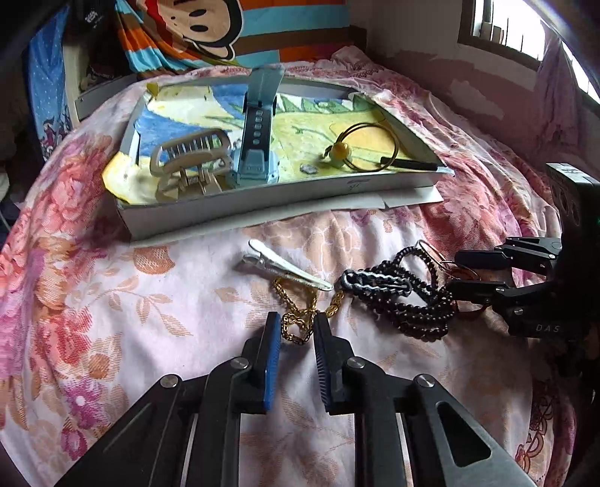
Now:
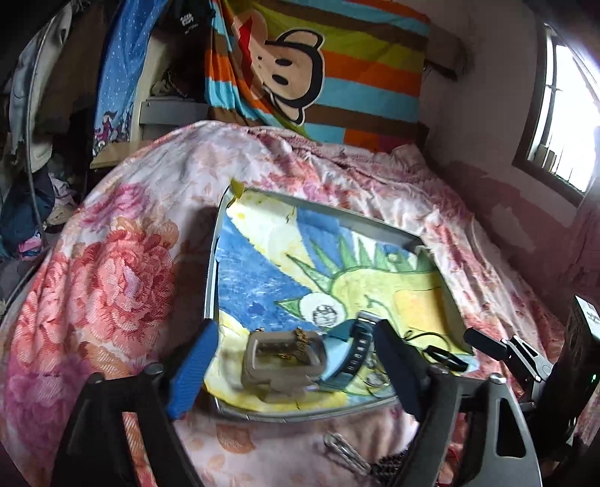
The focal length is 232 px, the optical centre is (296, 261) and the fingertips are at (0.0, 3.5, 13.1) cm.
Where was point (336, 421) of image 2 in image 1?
[275, 224]
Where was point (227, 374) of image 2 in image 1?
[140, 191]
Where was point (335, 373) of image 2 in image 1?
[242, 154]
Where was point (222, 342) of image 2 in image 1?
[138, 171]
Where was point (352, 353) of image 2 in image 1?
[251, 125]
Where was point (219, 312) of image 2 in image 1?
[140, 157]
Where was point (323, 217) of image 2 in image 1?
[238, 86]
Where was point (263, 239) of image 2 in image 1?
[183, 114]
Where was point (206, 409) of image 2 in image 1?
[127, 240]
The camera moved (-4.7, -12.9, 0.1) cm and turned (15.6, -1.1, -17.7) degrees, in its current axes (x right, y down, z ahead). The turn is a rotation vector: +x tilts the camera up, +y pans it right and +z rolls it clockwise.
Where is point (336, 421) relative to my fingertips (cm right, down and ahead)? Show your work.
Match in image 1: (275, 224)
Lens distortion: too large to triangulate
Depth by eye ~ 16.9 cm
Right of the camera ~ 3.6 cm
Down from the camera ~ 14.4 cm
Offset = (right, down, depth) - fingertips = (3.6, 14.4, 16.9) - (0.0, 3.5, 13.1) = (3.6, 10.9, 3.8) cm
Between the fingers? no
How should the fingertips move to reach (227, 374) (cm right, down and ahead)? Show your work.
Match in image 1: (140, 191)
Lens distortion: too large to triangulate
Depth by eye ~ 15.0 cm
Right of the camera ~ -5.0 cm
Down from the camera ~ 8.3 cm
Offset = (right, down, depth) - fingertips = (-5.0, 8.3, 15.0) - (0.0, 3.5, 13.1) = (-5.0, 4.8, 1.9) cm
Between the fingers? no
